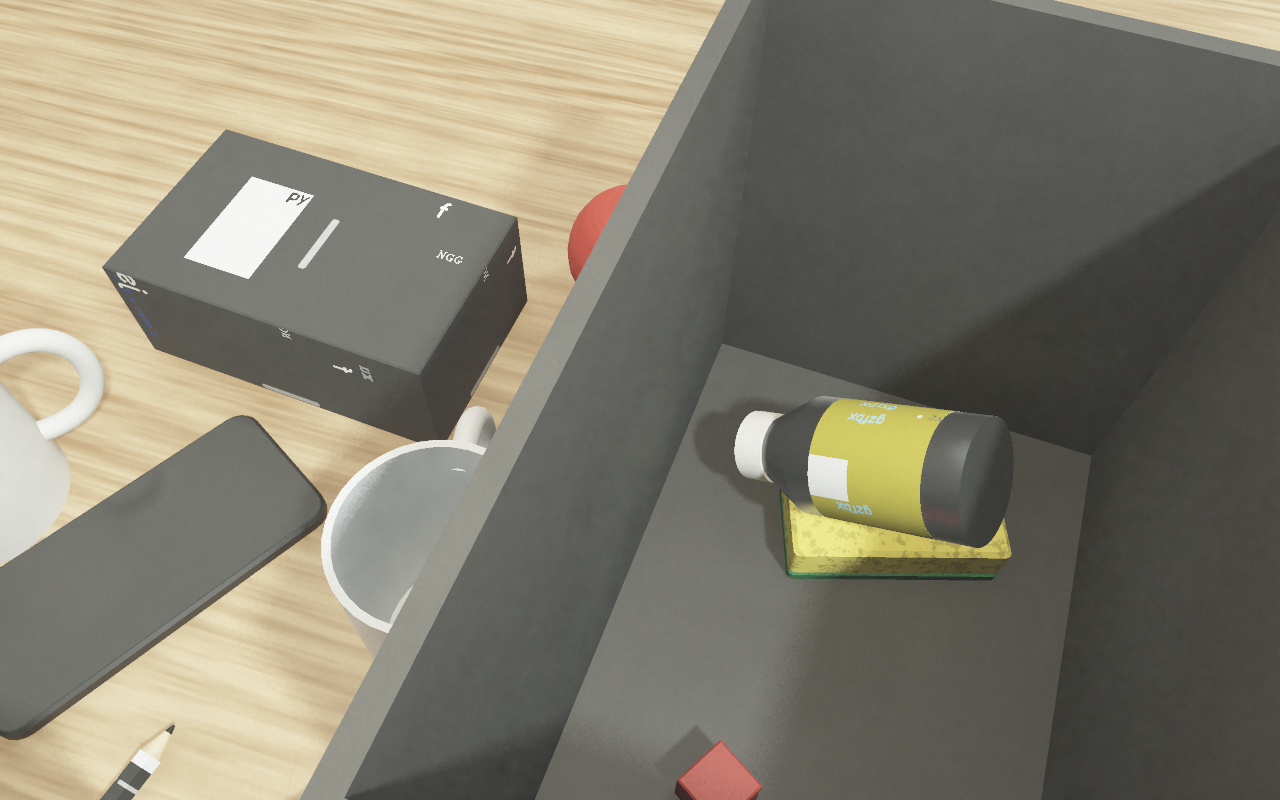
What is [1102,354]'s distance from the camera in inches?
16.85

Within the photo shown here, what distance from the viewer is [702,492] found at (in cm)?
46.9

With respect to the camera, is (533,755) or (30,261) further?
(30,261)

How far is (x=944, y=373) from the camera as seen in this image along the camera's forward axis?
1.554 ft

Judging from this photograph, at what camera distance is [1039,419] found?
476mm

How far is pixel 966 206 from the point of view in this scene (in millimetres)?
391

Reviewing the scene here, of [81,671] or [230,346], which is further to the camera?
[230,346]

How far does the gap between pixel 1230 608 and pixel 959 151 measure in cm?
18.0

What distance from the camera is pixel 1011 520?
46.3 cm

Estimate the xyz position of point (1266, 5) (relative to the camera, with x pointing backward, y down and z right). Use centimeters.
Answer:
(-68.4, -26.6, 42.2)

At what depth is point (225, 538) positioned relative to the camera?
0.447 metres

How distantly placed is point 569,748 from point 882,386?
22.7cm

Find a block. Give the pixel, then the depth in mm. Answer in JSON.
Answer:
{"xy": [718, 778], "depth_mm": 377}

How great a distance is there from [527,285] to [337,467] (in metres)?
0.139

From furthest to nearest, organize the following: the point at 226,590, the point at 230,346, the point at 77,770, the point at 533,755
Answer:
the point at 230,346, the point at 226,590, the point at 77,770, the point at 533,755

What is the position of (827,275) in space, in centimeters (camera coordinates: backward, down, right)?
(-44.9, -5.5, 8.3)

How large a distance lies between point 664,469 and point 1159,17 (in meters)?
0.491

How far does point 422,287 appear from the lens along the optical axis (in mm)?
455
